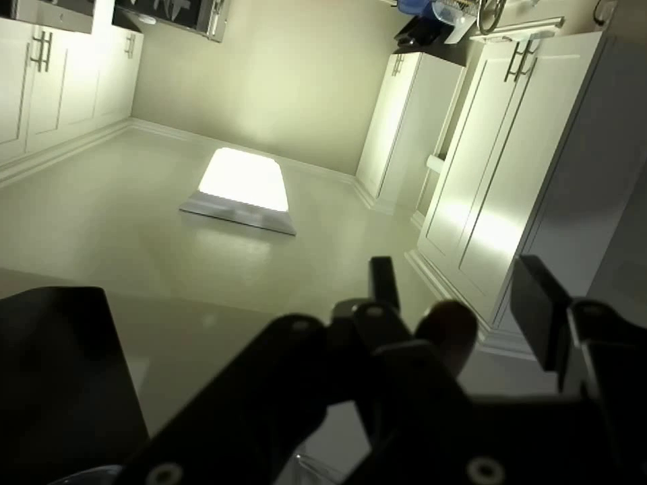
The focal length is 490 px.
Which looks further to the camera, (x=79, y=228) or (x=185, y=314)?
(x=79, y=228)

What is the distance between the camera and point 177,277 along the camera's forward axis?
1.593m

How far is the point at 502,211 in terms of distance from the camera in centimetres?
185.9

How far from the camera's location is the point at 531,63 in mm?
1899

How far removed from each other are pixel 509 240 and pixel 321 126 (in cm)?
263.0

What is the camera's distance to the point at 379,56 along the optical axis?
4.045m

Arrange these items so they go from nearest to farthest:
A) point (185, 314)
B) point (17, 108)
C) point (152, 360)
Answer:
point (152, 360), point (185, 314), point (17, 108)

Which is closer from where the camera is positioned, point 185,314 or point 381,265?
point 381,265

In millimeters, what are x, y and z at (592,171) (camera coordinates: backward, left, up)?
(-1612, -916, 243)

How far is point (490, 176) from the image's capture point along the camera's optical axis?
80.03 inches

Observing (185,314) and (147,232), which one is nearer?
(185,314)

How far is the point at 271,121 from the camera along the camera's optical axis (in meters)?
4.012

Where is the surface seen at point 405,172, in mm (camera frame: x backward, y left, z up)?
(-3564, -598, 514)

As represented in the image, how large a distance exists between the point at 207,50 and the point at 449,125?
1.873m

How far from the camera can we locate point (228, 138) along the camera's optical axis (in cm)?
397.6

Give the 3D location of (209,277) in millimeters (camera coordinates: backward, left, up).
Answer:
(-1669, 373, -115)

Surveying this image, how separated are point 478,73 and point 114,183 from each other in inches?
71.12

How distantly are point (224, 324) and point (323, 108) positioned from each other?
3.003 metres

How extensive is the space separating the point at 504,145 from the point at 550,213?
430 millimetres

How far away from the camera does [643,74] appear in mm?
1538

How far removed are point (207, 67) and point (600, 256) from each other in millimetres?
3108

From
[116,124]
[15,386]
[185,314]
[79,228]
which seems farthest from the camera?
[116,124]

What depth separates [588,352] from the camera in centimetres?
9.7
